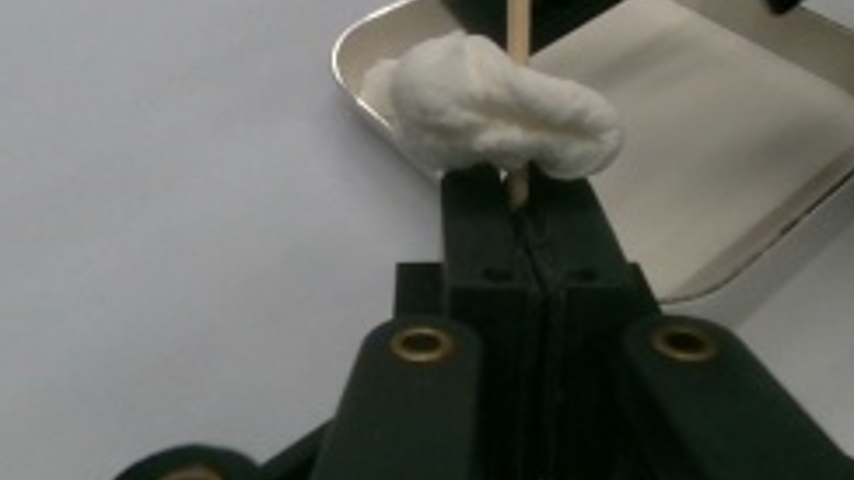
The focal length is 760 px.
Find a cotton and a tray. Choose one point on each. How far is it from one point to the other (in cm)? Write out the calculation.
Cotton: at (474, 110), depth: about 9.8 cm
Tray: at (761, 99), depth: about 25.9 cm
Gap across the image: about 10.9 cm
Depth gap = 25.9 - 9.8 = 16.1 cm
Distance = sqrt(gap across the image^2 + depth gap^2) = sqrt(10.9^2 + 16.1^2) = 19.4 cm
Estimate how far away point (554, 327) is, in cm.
8.0
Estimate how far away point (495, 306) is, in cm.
8.0
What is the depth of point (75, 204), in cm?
23.3
